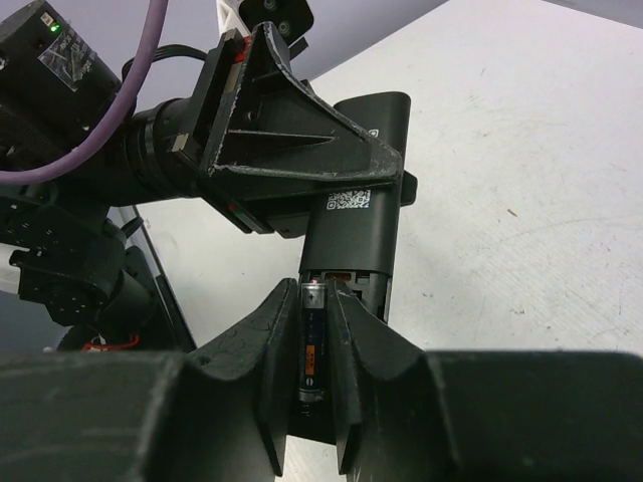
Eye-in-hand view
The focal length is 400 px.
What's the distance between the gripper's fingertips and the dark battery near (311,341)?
The fingertips are 2.0 cm from the dark battery near (311,341).
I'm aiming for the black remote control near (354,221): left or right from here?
Right, I think.
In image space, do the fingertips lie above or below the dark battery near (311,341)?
In the photo, the fingertips are above the dark battery near (311,341).
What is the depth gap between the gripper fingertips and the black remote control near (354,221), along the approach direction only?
2.6 cm.
